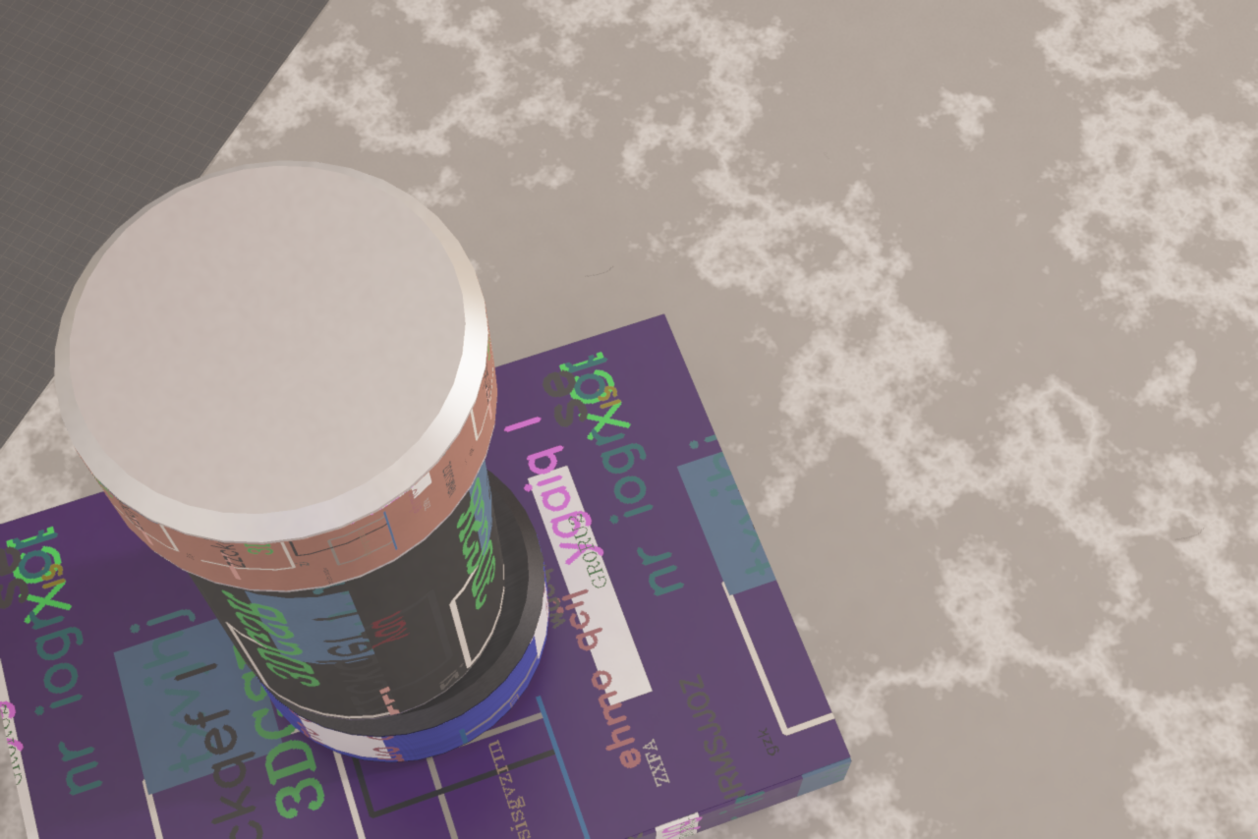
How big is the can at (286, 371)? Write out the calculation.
True size: about 8.4 cm
Endpoints: (106, 494), (463, 251)
Apparent size = sqrt((463 - 106)^2 + (494 - 251)^2) = 432 px
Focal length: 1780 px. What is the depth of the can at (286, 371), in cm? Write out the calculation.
Depth = focal length * true size / apparent size = 1780 * 8.4 / 432 = 34.6 cm
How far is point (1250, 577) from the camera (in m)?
0.538
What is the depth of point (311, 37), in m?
0.626
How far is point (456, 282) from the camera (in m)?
0.351
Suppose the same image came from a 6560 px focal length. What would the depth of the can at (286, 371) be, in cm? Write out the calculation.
Depth = focal length * true size / apparent size = 6560 * 8.4 / 432 = 127.6 cm
